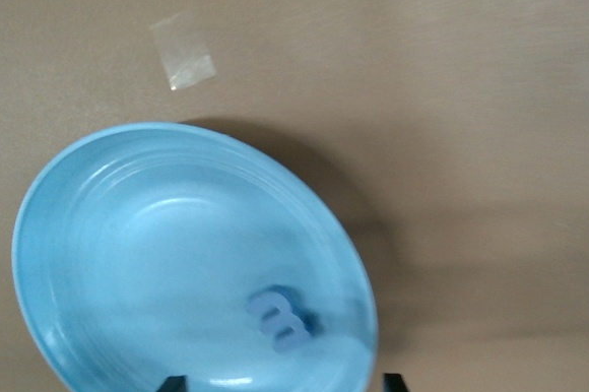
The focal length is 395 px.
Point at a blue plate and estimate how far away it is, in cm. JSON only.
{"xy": [104, 246], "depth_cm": 22.1}
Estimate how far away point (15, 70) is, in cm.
20.0
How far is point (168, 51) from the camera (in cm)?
18.2
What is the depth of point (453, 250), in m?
0.19
